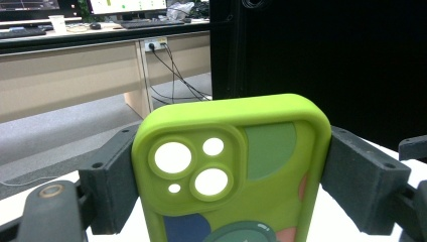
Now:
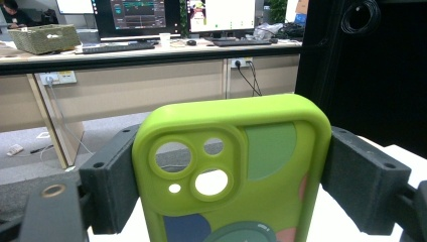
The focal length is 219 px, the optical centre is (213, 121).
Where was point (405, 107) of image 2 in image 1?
[301, 73]
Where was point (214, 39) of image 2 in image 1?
[123, 22]
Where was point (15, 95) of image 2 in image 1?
out of view
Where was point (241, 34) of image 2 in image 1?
[153, 15]
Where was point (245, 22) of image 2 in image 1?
[155, 2]
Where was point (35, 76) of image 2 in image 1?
out of view
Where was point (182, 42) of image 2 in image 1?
[84, 27]
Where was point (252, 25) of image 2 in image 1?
[164, 5]
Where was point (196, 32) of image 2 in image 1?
[100, 14]
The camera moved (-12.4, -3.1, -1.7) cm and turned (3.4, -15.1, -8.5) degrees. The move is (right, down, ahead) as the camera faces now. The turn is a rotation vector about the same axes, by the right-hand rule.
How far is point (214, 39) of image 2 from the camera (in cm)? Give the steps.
Same point in image 1: (123, 22)
Lens distortion: small
With the camera's turn undone = (123, 22) rotated by (-3.4, 15.1, 8.5) degrees = (199, 36)
Disparity in x = 199 - 214 = -15 px
Pixels from centre = 199 - 213 = -14 px
Depth = (focal length * move right - pixels from centre * move ahead) / disparity = (219 * (-12.4) - (-14) * (-1.7)) / (-15) = (-2715.6 - 23.8) / (-15) = -2739.4 / (-15) = 182.6 cm
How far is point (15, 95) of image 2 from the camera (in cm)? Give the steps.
Same point in image 1: out of view, so can't triangulate
Depth by eye ~ 129.2 cm
